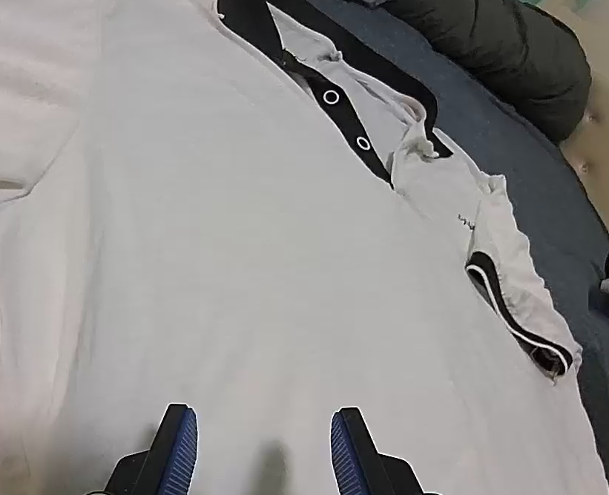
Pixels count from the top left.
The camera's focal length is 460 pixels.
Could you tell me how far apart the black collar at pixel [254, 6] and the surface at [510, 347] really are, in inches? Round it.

13 inches

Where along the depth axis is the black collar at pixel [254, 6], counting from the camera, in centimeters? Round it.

31 centimeters

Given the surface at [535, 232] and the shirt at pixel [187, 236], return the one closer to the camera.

The shirt at pixel [187, 236]

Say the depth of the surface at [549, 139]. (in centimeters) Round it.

102 centimeters

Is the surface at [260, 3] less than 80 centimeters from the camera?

Yes

